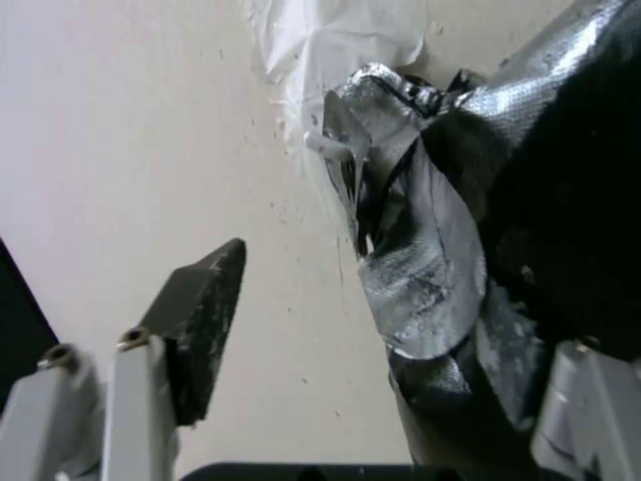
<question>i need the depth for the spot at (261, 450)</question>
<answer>Estimated at 382 mm.</answer>
